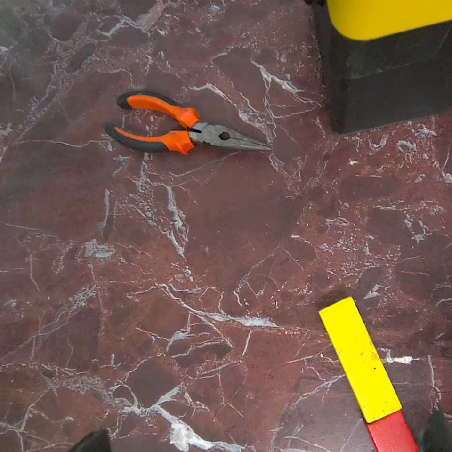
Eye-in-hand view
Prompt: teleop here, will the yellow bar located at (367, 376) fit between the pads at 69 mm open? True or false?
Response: True.

